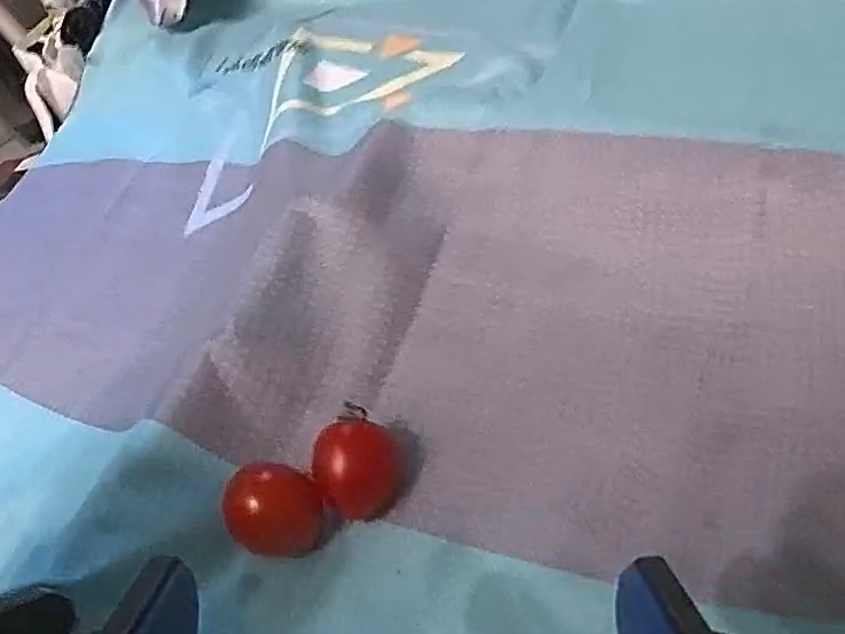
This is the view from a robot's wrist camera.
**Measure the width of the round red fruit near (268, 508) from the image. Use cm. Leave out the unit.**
3

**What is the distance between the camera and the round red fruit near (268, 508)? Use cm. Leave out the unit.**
20

